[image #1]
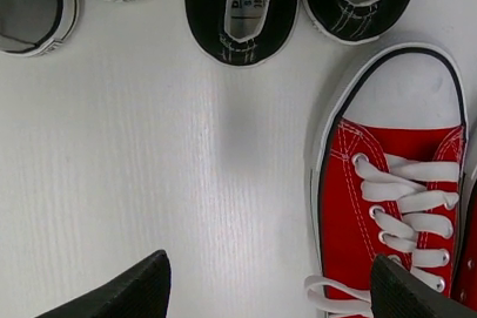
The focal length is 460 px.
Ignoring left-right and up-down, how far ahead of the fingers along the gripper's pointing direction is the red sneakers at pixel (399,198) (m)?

0.087

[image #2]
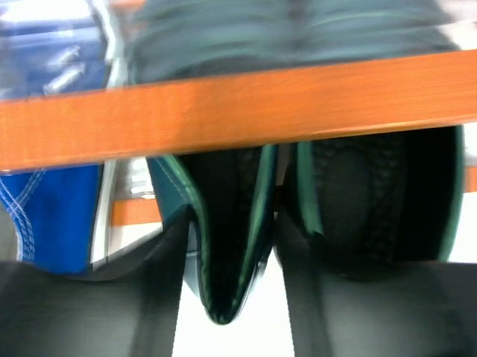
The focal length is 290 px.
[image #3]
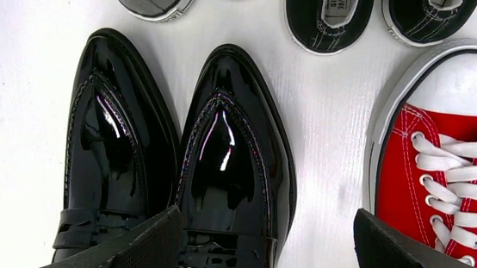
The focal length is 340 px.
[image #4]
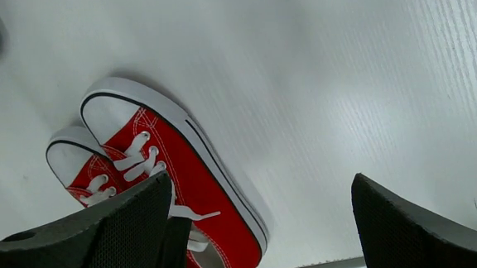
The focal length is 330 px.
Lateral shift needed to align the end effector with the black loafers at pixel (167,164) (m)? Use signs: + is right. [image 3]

-0.084

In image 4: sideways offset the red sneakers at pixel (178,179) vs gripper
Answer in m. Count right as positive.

-0.079

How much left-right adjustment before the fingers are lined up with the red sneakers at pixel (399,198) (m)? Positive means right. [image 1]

0.071

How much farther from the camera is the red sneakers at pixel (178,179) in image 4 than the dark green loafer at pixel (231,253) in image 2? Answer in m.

0.169

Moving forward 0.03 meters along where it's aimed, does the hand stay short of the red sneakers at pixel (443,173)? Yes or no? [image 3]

yes

